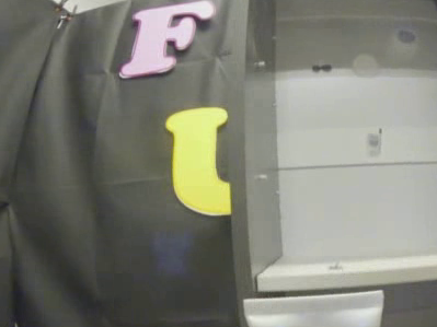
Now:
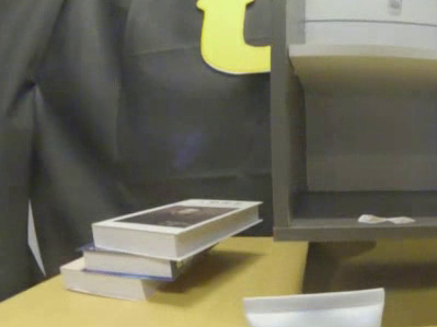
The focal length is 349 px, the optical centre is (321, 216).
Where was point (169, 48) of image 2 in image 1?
[139, 179]
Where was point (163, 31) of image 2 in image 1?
[133, 156]
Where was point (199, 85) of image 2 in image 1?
[174, 224]
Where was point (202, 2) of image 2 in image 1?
[171, 122]
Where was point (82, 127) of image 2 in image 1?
[60, 256]
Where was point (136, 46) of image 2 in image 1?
[107, 172]
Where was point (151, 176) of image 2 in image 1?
[133, 313]
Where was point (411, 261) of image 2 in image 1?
out of view
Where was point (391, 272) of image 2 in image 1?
out of view
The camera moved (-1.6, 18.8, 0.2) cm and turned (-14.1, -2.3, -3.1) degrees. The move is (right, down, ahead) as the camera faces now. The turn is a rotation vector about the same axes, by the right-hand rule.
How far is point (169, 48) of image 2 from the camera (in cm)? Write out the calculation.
In image 1: (139, 179)
Lens distortion: too large to triangulate
Depth ~ 82.1 cm
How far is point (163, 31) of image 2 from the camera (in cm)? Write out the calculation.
In image 1: (133, 156)
Lens distortion: too large to triangulate
Depth ~ 81.1 cm
